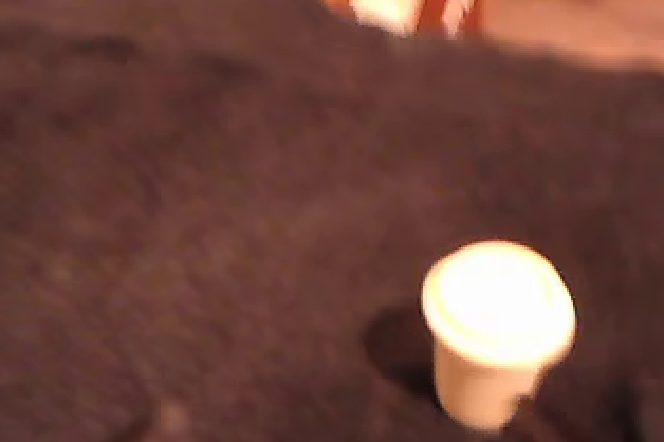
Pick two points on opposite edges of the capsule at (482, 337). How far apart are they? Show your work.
Physical size ≈ 3.5 cm
Opposite edges: (431, 346), (575, 321)
Apparent size = √((575 − 431)² + (346 − 321)²) = 146 px
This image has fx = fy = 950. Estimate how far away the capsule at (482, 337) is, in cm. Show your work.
Distance = focal length × physical size ÷ apparent size = 950 × 3.5 ÷ 146 = 22.8 cm
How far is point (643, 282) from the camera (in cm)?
28.3
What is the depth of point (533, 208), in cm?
31.4
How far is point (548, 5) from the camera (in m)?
1.905
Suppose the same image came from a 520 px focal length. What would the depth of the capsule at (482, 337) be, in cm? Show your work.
Distance = focal length × physical size ÷ apparent size = 520 × 3.5 ÷ 146 = 12.5 cm
